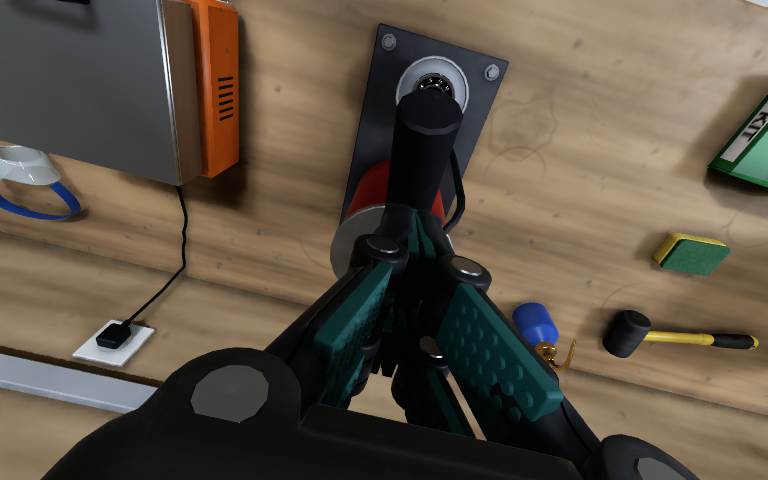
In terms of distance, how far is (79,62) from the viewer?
365 millimetres

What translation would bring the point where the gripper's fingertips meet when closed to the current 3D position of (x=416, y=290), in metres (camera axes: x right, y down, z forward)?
(0.004, 0.001, -0.032)

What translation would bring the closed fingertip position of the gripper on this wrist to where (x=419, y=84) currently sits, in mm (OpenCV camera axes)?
(43, -229, 299)

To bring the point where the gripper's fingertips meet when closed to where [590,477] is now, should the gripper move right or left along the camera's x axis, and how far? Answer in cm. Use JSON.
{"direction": "right", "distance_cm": 2.2}

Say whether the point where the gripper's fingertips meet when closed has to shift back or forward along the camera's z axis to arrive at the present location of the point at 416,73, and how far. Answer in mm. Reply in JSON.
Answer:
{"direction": "forward", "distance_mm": 306}

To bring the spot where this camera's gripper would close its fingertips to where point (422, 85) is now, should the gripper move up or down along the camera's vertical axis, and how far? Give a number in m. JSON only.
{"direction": "up", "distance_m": 0.229}

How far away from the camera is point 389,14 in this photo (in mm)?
447

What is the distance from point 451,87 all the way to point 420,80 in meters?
0.04

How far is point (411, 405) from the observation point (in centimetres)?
9.5

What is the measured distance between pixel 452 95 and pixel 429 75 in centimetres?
4.1

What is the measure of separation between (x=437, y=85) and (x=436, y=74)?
0.044 ft

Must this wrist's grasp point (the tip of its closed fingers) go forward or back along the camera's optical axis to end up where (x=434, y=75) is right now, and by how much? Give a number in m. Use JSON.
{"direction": "forward", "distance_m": 0.291}

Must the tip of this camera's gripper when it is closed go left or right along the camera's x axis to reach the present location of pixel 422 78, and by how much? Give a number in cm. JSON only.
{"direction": "right", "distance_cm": 4.6}

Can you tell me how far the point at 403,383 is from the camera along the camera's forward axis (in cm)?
9.9

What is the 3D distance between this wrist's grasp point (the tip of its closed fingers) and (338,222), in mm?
518

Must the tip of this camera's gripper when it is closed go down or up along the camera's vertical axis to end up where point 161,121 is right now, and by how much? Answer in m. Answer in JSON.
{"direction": "up", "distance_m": 0.165}

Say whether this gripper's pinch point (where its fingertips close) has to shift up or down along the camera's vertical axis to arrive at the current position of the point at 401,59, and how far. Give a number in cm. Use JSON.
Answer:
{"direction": "up", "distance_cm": 28.7}

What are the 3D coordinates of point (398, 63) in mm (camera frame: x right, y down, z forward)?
(22, -268, 471)

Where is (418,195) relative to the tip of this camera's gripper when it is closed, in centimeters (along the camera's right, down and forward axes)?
(1.0, -3.5, 1.7)

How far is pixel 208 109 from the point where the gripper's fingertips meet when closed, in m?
0.45
